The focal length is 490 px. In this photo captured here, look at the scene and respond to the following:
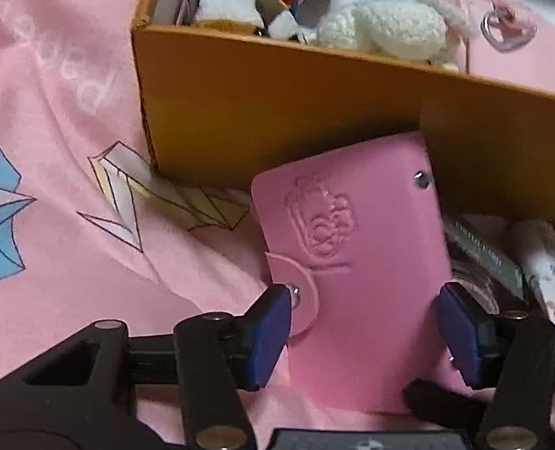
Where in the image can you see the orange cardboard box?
(260, 107)

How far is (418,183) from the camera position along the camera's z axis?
0.166 metres

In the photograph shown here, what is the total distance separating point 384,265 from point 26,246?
128 mm

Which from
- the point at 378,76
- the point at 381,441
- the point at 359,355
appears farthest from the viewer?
the point at 359,355

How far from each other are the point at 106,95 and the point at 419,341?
0.581ft

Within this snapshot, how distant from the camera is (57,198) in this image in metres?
0.189

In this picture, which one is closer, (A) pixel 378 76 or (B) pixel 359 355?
(A) pixel 378 76

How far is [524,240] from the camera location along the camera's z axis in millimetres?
241

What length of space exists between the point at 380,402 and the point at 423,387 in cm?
2.1

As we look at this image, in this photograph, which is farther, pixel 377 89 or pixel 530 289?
pixel 530 289

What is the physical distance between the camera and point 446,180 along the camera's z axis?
21.8cm

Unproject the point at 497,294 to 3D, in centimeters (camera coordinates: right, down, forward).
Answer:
(10.3, 3.5, 21.6)

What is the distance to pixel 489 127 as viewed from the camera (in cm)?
17.1

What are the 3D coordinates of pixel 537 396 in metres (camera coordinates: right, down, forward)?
(0.040, 0.028, 0.067)

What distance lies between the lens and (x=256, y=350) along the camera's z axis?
0.109 metres

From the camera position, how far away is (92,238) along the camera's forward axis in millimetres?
186

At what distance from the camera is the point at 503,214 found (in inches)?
10.08

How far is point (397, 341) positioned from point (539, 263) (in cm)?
11.0
